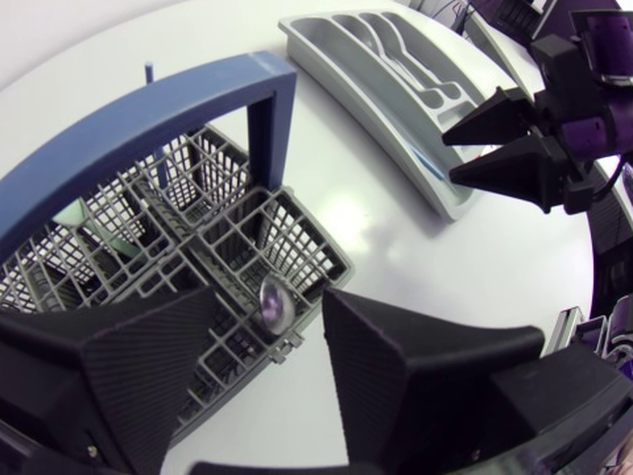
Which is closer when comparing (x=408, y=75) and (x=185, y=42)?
(x=185, y=42)

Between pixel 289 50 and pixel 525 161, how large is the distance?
1.182 ft

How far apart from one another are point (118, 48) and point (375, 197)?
0.457 m

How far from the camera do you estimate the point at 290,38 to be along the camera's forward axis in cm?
35.2

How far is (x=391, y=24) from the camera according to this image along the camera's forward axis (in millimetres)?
424

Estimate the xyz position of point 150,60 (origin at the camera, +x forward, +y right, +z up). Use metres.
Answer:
(0.332, -0.238, 0.259)

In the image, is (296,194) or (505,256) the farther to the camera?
(505,256)

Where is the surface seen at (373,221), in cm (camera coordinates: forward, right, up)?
(32.3, 6.3, 1.7)

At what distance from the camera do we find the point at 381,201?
335 millimetres

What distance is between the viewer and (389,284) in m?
0.301

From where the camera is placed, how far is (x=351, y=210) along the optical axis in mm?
320

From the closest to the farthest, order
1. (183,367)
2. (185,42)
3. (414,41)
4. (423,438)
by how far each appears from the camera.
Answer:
(423,438), (183,367), (185,42), (414,41)

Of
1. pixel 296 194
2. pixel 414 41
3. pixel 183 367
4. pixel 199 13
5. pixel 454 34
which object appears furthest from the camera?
pixel 454 34

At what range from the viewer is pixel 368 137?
1.207 feet

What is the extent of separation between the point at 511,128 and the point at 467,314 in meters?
0.208

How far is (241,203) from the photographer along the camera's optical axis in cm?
15.9

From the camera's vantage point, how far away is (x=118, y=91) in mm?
300

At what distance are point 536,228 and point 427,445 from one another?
1.654 ft

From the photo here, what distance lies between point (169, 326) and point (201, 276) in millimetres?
78

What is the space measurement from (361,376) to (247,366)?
78mm

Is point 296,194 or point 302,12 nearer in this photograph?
point 296,194

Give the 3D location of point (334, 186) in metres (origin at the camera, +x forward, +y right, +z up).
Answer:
(0.326, 0.020, 0.056)

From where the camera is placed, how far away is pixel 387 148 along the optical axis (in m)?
0.350
